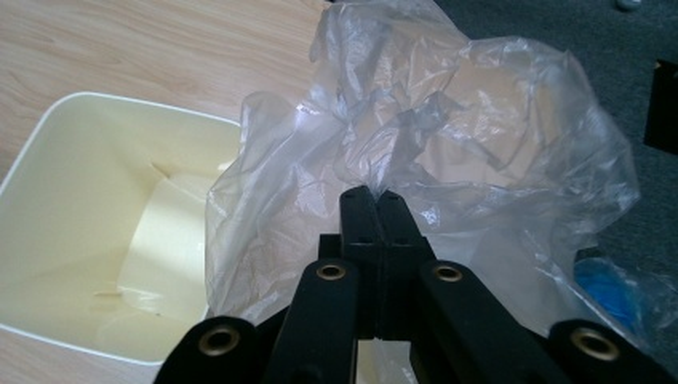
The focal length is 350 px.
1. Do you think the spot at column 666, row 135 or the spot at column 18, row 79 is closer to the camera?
the spot at column 18, row 79
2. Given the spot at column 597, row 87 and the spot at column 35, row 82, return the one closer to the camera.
the spot at column 35, row 82
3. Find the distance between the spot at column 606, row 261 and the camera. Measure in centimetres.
about 74.6 centimeters
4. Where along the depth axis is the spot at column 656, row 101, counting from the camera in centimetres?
about 113.0 centimeters
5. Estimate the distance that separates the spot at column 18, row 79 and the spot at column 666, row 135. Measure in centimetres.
about 157.7 centimeters
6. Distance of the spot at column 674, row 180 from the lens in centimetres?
about 104.8 centimeters
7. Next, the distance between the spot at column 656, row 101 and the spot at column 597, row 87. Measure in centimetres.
about 18.7 centimeters
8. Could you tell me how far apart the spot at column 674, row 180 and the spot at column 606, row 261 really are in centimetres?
about 56.3 centimeters
